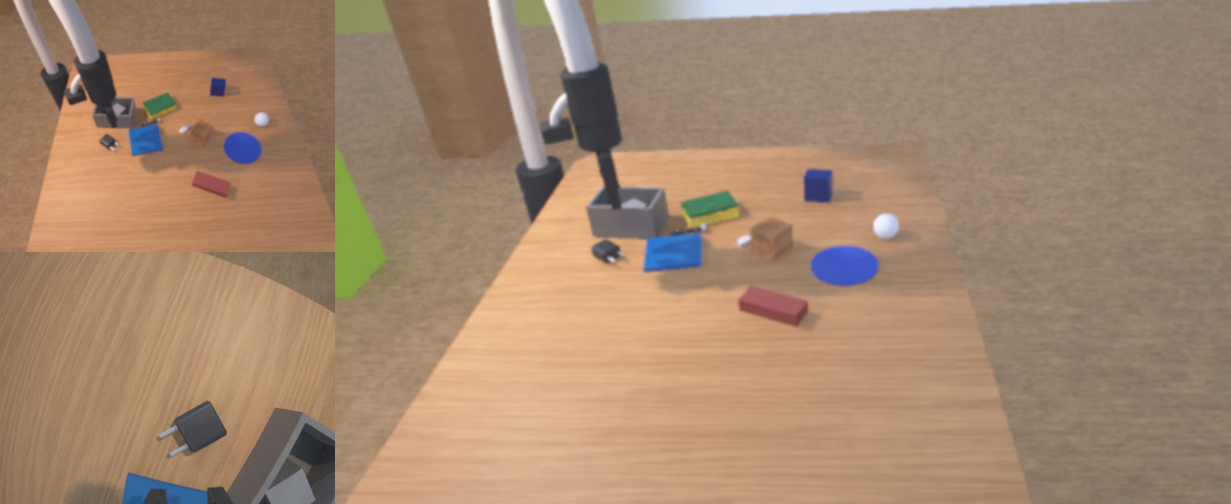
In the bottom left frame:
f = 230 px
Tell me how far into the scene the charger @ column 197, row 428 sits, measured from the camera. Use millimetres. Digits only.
189
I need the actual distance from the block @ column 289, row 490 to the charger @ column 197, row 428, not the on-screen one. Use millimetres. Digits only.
97
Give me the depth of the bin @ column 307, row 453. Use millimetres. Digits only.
195
